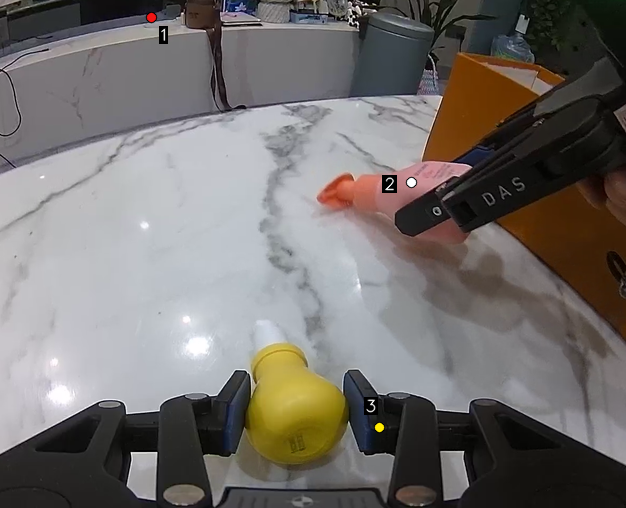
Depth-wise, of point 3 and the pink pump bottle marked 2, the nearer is point 3.
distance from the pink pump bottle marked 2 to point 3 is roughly 0.16 m
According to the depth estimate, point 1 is 1.18 m from the camera.
